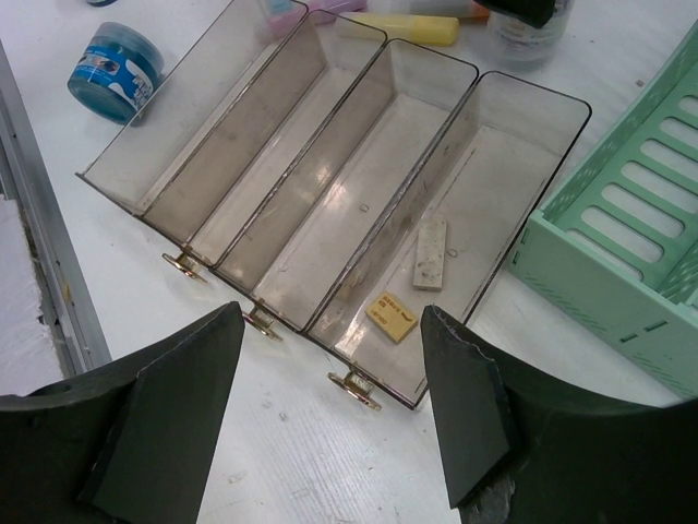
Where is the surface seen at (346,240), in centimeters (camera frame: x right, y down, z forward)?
(-0.3, -2.2, 34.4)

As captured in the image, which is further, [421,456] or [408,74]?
[408,74]

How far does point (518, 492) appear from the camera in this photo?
6.9 centimetres

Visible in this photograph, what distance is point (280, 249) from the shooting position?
0.350 m

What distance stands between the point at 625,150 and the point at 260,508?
36.8 cm

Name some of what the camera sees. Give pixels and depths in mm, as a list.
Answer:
- four-compartment tray (316, 197): 356 mm

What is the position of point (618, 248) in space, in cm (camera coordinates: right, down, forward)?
(18.7, -1.4, 29.4)

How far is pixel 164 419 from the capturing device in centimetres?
8.8

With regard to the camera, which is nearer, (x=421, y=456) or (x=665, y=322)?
(x=665, y=322)

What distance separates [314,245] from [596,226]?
8.27 inches

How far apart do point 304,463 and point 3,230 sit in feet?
1.267

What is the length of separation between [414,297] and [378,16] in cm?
27.0

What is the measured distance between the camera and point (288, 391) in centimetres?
31.3

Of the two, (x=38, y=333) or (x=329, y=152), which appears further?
(x=38, y=333)

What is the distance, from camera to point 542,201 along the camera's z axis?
0.323 metres

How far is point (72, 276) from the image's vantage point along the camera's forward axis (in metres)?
0.402

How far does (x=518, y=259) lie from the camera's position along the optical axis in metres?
0.279

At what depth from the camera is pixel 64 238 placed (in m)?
0.421
